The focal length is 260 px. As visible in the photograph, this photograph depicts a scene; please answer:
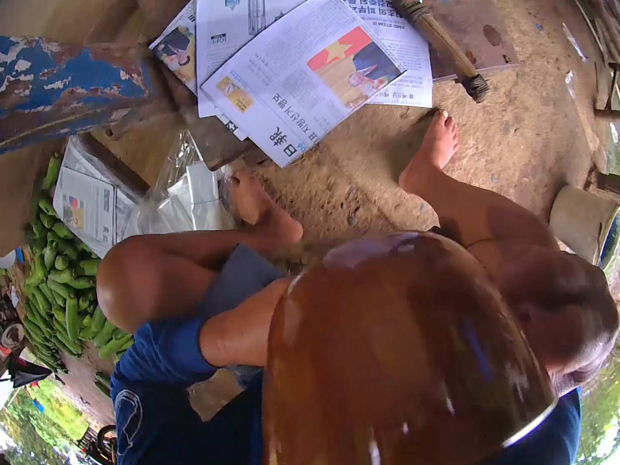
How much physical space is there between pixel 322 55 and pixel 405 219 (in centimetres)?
49.2

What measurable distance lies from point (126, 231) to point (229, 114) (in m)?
0.49

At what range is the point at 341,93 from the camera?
360 millimetres

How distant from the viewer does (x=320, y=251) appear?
0.71 meters

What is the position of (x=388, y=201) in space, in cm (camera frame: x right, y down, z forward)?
(21.2, -8.3, 66.5)

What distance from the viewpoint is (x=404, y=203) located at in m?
0.67

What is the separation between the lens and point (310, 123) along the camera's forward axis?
15.17 inches

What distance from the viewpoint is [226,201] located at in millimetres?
612

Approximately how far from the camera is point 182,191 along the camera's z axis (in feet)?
1.90

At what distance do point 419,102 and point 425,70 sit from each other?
6.4 cm

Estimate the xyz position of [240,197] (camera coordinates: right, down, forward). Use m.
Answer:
(-0.171, -0.086, 0.612)

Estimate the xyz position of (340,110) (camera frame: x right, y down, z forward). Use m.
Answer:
(0.048, -0.195, 0.373)

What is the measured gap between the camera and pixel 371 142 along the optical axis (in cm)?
61.0

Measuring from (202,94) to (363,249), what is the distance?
57.0 centimetres

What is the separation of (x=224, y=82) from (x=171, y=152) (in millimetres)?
312

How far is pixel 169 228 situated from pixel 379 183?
1.837 ft

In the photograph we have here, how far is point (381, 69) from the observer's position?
0.34m

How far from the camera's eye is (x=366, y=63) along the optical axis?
0.34 meters
